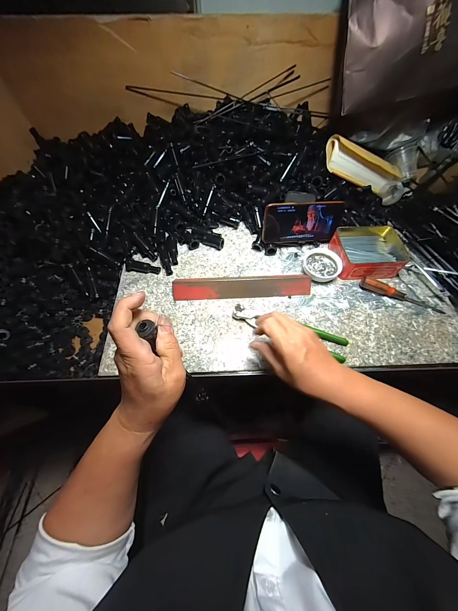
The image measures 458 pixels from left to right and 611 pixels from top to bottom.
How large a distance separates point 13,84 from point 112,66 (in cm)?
22.8

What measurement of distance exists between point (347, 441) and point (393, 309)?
0.32 metres

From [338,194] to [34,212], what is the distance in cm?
63.1

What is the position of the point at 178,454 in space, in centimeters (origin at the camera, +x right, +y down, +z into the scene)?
(-10.1, 29.6, 46.4)

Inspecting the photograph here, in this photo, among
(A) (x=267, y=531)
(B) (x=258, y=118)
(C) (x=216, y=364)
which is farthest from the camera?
(B) (x=258, y=118)

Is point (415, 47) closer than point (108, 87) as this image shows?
Yes

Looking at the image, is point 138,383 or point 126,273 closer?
point 138,383

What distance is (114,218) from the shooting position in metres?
0.50

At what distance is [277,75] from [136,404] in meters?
0.71

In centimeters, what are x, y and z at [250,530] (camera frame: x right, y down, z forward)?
(2.1, 21.6, 22.4)

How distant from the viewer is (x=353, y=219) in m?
0.51

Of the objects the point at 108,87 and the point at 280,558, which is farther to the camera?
the point at 108,87

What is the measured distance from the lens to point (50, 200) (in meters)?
0.48

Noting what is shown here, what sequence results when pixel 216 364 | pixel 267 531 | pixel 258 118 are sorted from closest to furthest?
pixel 267 531
pixel 216 364
pixel 258 118

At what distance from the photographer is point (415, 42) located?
0.42m

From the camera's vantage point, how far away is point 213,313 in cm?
43.1

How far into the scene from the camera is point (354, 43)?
425mm

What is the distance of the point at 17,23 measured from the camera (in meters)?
0.45

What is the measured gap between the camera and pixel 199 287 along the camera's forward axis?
1.424ft

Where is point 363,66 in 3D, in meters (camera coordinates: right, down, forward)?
(0.255, -0.453, 0.443)

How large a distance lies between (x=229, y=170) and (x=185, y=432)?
1.867 feet

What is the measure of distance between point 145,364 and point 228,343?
212mm

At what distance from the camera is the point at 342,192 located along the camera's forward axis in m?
0.52
